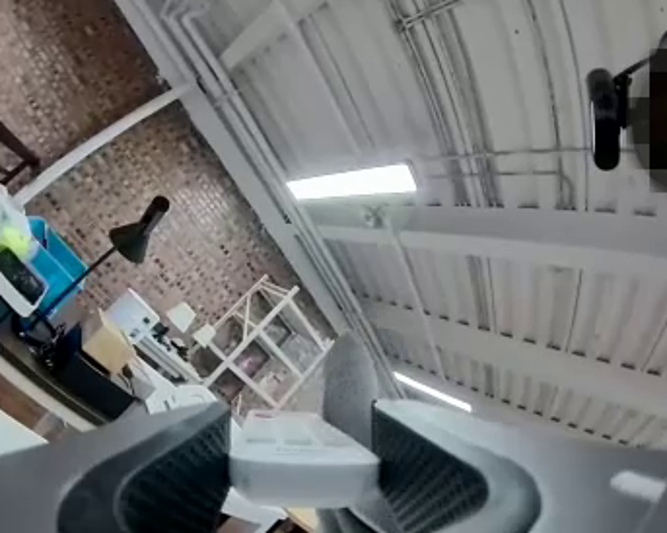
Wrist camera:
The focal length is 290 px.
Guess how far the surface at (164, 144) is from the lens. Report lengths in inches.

92.1

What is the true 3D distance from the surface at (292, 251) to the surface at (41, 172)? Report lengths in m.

2.720

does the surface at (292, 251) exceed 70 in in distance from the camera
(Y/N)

Y

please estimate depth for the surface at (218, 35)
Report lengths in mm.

2238

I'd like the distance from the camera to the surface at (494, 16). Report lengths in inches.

46.6

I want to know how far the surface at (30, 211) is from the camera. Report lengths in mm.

1623

